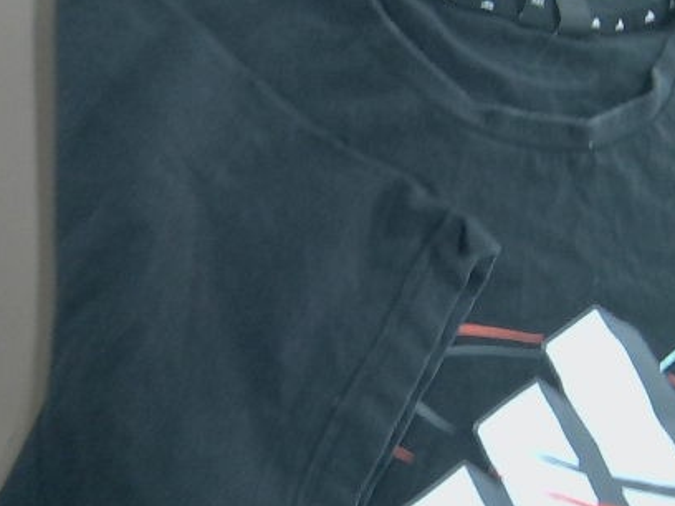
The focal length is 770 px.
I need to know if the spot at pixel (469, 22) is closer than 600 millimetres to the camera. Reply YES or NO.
YES
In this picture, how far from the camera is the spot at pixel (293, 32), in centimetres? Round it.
35 centimetres
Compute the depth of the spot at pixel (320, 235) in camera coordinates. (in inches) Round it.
12 inches
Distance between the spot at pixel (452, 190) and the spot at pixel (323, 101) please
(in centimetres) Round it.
7 centimetres
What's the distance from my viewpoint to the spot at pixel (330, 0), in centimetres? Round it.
36 centimetres
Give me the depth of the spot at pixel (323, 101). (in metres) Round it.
0.34 metres
